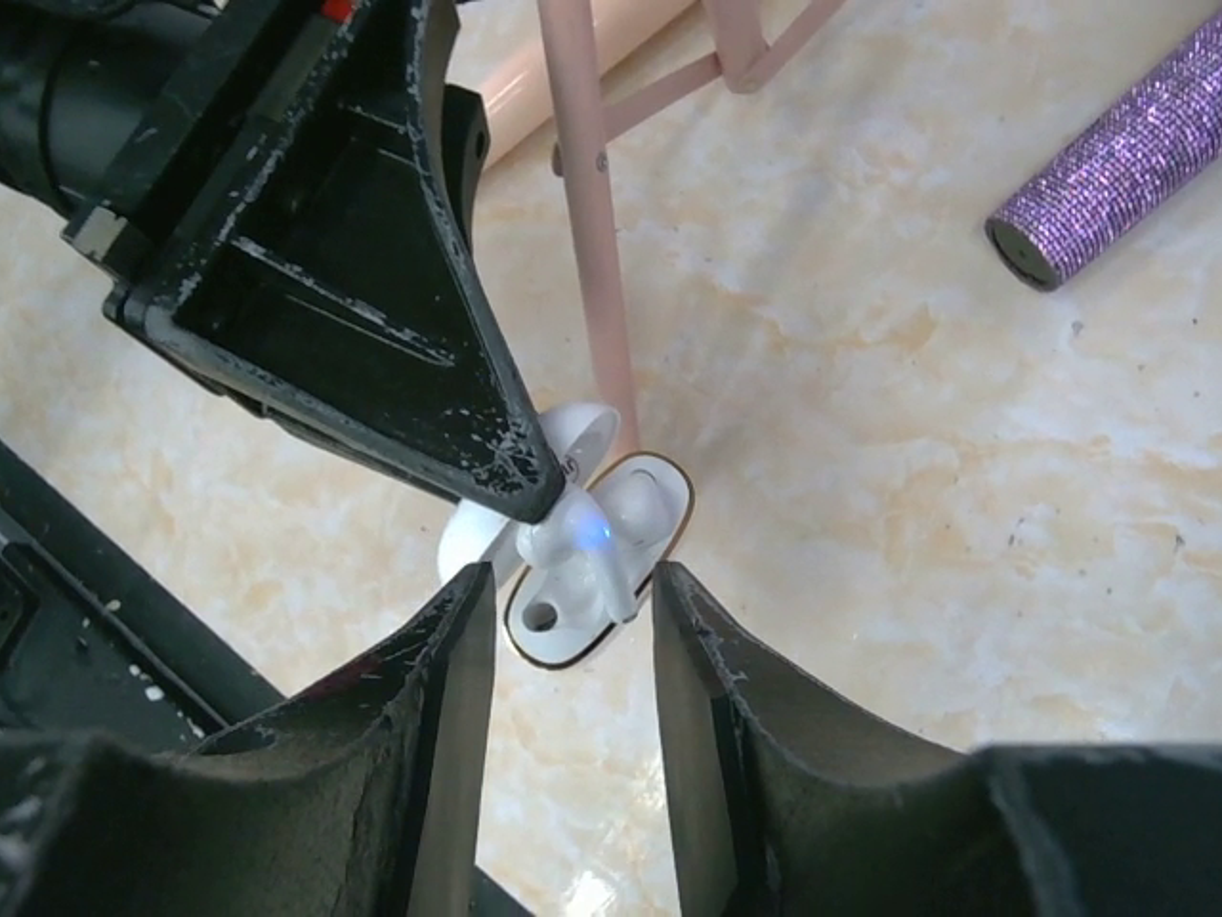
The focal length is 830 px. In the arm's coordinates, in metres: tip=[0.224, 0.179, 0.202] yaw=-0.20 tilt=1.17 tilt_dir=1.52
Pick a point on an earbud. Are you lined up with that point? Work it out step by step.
Earbud: pixel (596, 533)
Where the gripper would land if it went straight down: (615, 594)
Gap right in the image: about -0.001 m
Gap up in the image: about 0.012 m
Image right, in the arm's axes = (cos(yaw), sin(yaw)) = (cos(-0.20), sin(-0.20)) = (0.980, -0.199)
Image up, in the arm's axes = (-sin(yaw), cos(yaw)) = (0.199, 0.980)
Move = gap right * image right + gap up * image up = -0.001 * (0.980, -0.199) + 0.012 * (0.199, 0.980) = (0.001, 0.012) m
Goal = tip + move = (0.224, 0.179) + (0.001, 0.012) = (0.225, 0.191) m
Length of the move = sqrt(0.001^2 + 0.012^2) = 0.012 m
Lined up (within 0.02 m)? 0.012 < 0.02, so yes
